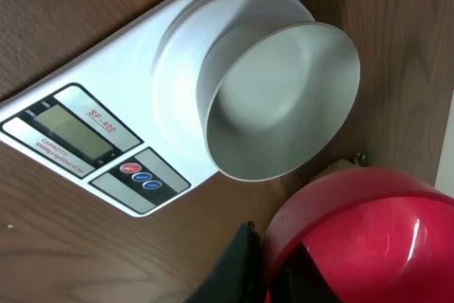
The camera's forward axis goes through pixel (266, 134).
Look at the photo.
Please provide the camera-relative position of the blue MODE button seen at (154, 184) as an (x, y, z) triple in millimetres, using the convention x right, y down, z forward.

[-99, 44, 268]

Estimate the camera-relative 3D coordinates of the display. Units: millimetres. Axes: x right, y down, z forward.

[-133, -5, 199]

